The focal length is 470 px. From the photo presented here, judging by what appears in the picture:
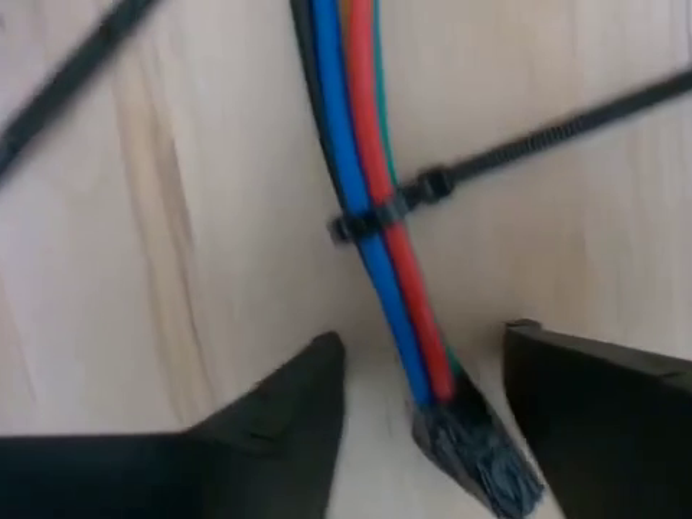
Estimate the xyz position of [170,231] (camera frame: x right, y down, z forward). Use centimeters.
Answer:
(-3.6, -0.6, 9.9)

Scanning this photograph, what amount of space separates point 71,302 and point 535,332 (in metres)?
0.098

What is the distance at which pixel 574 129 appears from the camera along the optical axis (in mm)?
93

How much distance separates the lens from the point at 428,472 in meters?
0.109

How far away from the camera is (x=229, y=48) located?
0.091 m

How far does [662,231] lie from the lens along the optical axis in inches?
3.81

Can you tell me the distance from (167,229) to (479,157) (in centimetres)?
6.6

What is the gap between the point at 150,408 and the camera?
107 mm

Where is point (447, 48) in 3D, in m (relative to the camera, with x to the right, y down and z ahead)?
(0.020, -0.041, 0.090)

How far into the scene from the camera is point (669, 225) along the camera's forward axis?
97 mm

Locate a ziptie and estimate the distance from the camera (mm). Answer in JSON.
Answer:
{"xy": [411, 195], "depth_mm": 95}

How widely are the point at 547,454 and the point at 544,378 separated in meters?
0.014

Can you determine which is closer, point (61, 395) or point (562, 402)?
point (562, 402)

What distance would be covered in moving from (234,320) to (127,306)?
0.023m

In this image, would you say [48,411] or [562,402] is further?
[48,411]

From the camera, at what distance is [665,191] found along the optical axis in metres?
0.095

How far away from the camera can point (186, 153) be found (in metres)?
0.095
